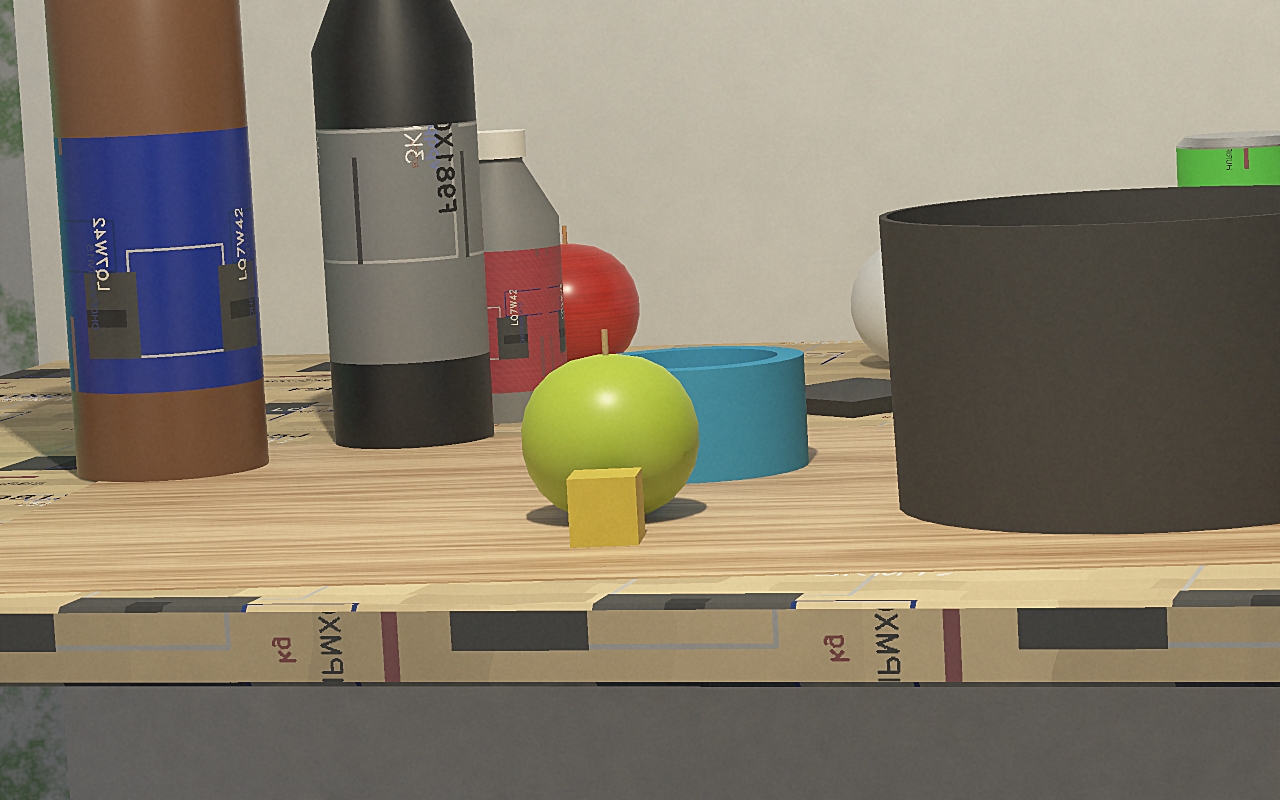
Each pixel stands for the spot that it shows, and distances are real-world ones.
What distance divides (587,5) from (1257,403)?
2.836 ft

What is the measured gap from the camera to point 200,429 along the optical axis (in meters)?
1.70

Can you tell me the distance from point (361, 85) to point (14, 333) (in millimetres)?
2132

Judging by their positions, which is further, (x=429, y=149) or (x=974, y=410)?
(x=429, y=149)

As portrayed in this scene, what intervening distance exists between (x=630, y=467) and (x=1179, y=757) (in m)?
0.77

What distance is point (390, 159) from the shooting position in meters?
1.75

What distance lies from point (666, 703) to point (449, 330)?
0.51 metres

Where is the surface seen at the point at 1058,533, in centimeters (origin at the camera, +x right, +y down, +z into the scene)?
(15.5, 5.0, 140.2)

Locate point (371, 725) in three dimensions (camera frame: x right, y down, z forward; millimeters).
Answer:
(-162, 196, 2274)

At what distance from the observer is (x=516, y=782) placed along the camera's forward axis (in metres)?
2.25

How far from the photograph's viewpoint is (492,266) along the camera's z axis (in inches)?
72.51

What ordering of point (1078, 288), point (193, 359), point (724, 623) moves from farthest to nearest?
point (193, 359)
point (1078, 288)
point (724, 623)

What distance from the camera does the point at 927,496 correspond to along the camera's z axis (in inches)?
57.00

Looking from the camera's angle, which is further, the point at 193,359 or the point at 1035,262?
the point at 193,359

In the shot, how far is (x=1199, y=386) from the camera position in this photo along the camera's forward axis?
1385 mm

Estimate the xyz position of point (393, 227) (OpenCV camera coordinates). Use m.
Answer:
(-0.115, -0.080, 1.754)

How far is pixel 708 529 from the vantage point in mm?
1461

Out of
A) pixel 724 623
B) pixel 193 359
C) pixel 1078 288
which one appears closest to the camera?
pixel 724 623

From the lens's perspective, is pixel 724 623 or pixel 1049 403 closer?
pixel 724 623

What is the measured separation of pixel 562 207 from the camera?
220.2cm

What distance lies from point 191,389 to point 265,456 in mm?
57

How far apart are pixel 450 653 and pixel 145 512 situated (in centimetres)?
31.0

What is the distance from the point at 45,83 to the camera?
7.477ft
